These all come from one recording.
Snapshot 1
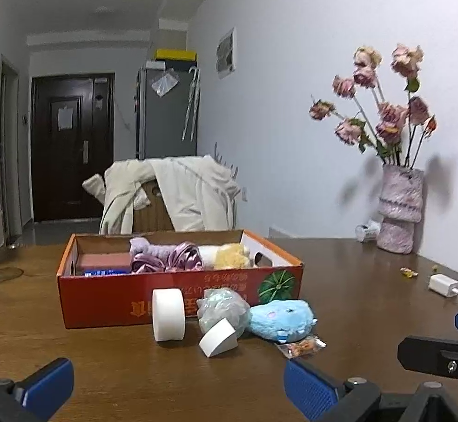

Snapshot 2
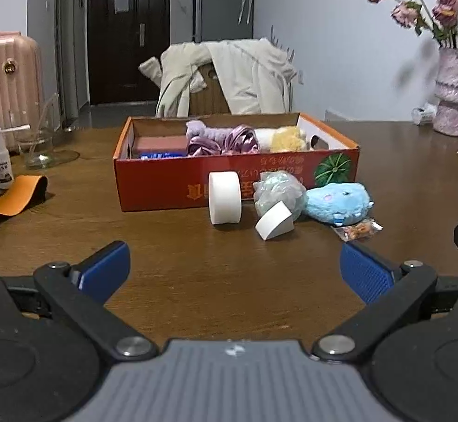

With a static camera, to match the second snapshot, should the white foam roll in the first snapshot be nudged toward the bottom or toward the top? Toward the top.
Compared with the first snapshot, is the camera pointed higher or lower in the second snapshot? Lower.
